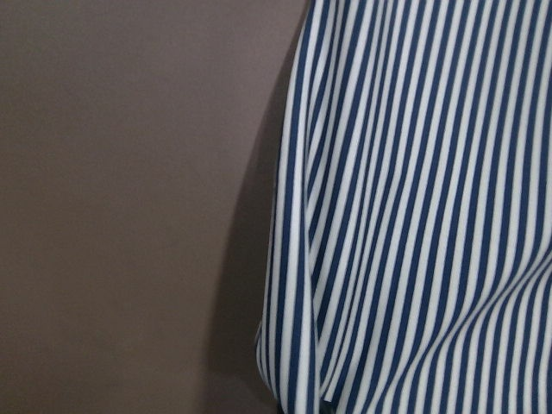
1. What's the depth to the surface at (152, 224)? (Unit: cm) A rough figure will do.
Looks like 17 centimetres.
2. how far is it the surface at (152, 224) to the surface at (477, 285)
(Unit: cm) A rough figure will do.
approx 14 centimetres
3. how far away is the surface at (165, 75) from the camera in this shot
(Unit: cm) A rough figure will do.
It's 18 centimetres away.
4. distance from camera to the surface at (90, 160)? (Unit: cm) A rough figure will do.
17 centimetres or so.
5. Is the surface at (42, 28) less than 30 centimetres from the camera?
Yes.
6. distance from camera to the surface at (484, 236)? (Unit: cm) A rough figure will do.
18 centimetres.
